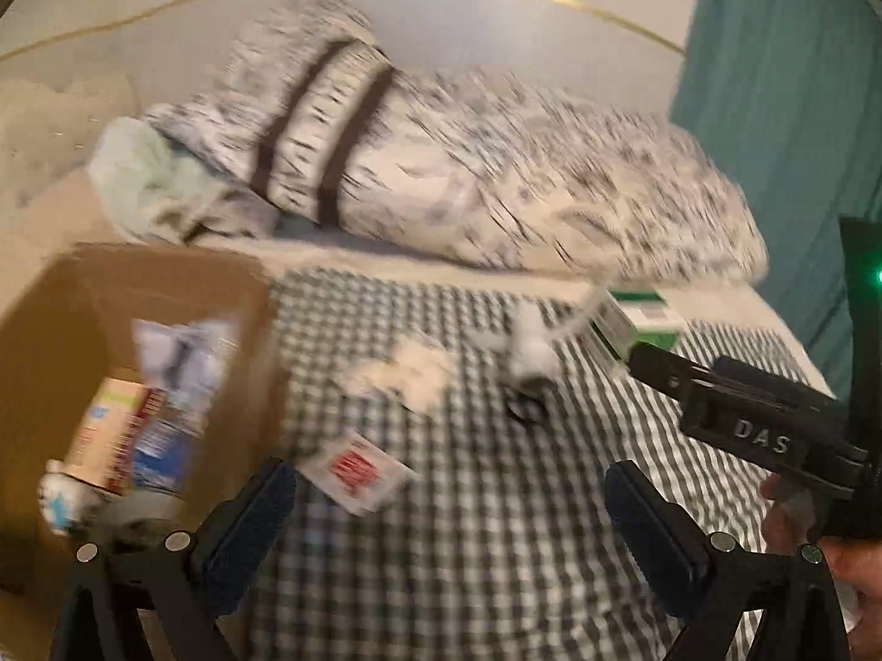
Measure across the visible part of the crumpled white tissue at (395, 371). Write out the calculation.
Actual span ≈ 5.5 cm
Edges: (389, 396), (405, 335)
Span in pixels = √((405 - 389)² + (396 - 335)²) = 63 px
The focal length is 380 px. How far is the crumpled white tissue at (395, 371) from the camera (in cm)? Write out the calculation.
Distance = focal length × actual span / span in pixels = 380 × 5.5 / 63 = 33.2 cm
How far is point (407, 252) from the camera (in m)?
0.526
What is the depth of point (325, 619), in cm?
18.9
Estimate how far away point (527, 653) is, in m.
0.186
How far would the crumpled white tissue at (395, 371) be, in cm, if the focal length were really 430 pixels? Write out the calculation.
Distance = focal length × actual span / span in pixels = 430 × 5.5 / 63 = 37.5 cm
